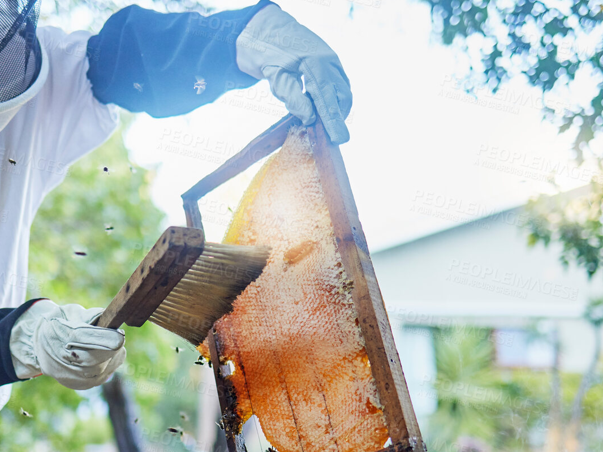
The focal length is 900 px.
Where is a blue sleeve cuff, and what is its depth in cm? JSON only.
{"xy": [167, 59], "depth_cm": 129.4}
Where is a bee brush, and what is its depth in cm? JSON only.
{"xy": [185, 283], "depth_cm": 102.4}
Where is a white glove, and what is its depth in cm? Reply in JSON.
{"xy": [294, 61], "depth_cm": 112.0}
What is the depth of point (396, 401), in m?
0.96
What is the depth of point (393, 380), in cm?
96.6
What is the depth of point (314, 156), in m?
1.06
